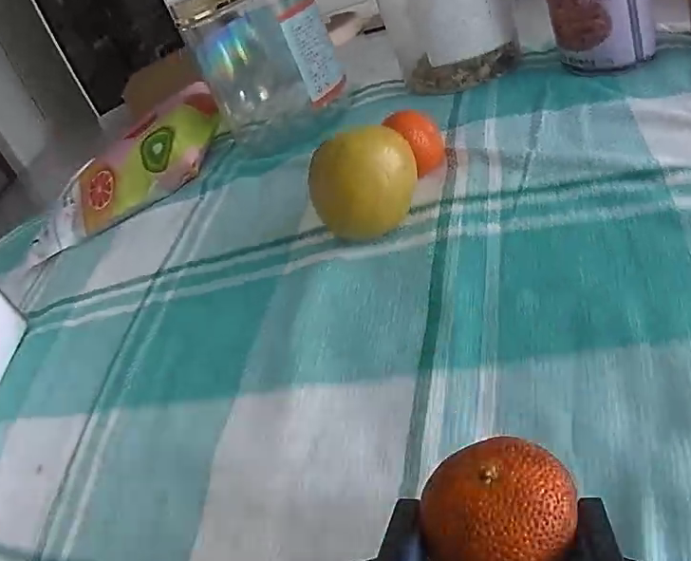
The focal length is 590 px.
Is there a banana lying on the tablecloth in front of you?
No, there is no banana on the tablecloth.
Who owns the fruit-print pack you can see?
Can't tell from the photo.
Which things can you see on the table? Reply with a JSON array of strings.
["mandarin in the gripper", "small orange fruit", "yellow-green round fruit", "fruit-print pack", "clear jar with a gold lid", "clear jar with something in the bottom", "can with a printed label", "checked tablecloth"]
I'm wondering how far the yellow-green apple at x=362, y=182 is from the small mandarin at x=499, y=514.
The segment joining the small mandarin at x=499, y=514 and the yellow-green apple at x=362, y=182 has a length of 173 millimeters.
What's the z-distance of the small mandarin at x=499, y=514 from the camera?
Seen from the camera, the small mandarin at x=499, y=514 lies at a depth of 91 millimeters.
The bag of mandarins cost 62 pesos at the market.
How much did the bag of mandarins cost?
62 pesos
